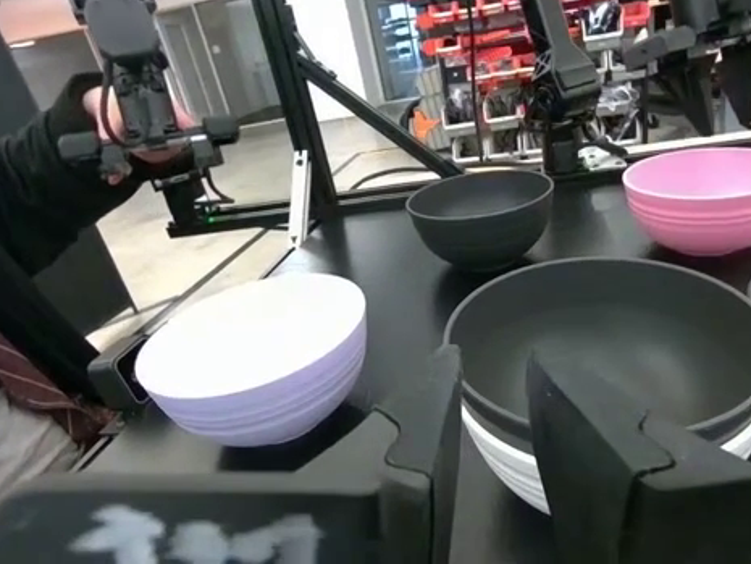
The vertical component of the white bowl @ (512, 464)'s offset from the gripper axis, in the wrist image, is 0.096m down.
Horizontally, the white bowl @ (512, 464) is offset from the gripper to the right.
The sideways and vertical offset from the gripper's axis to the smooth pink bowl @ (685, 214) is 0.198m right and 0.051m down.
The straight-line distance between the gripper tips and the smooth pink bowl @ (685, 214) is 0.395m.
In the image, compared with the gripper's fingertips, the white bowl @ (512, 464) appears lower.
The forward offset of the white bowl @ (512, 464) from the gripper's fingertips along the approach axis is 0.082m.
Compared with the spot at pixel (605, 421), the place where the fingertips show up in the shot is higher.
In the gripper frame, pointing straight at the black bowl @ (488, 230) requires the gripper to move down.
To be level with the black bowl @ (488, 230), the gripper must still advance 0.354m.
